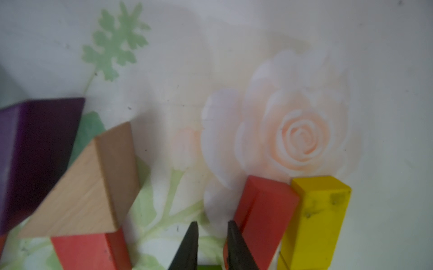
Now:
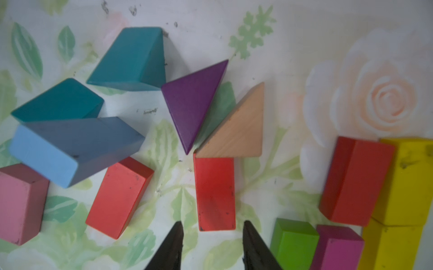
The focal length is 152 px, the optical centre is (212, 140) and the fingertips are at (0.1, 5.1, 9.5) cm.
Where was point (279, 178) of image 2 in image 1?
[182, 225]
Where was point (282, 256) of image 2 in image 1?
out of view
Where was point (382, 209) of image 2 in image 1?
[289, 255]
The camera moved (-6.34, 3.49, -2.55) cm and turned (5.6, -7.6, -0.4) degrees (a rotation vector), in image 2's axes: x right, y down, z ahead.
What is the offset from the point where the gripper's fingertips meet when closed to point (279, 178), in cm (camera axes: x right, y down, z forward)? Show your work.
In image 1: (182, 225)
Lens distortion: small
Corrected for the turn = (182, 225) rotated by (-5.6, 7.6, 0.4) degrees = (201, 244)
Shift in x = 201 − 279 = -78 px
Pixels from centre = 201 − 212 = -11 px
Depth = (focal length × move right − pixels from centre × move ahead) ÷ shift = (152 × (-6.34) − (-11) × (-2.55)) ÷ (-78) = (-963.68 − 28.05) ÷ (-78) = -991.73 ÷ (-78) = 12.7 cm
Right of the camera ≈ 5.6 cm
Down from the camera ≈ 3.0 cm
From the fingertips = (right, down, depth) − fingertips = (5.6, 3.0, 12.7) − (0.1, 5.1, 9.5) = (5.5, -2.1, 3.2) cm
Between the fingers? no
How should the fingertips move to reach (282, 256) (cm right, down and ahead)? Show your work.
In image 1: out of view, so can't triangulate
Estimated depth ≈ 12.3 cm
Right of the camera ≈ 5.7 cm
Down from the camera ≈ 8.8 cm
From the fingertips = (right, down, depth) − fingertips = (5.7, 8.8, 12.3) − (0.1, 5.1, 9.5) = (5.6, 3.7, 2.8) cm
Between the fingers? no
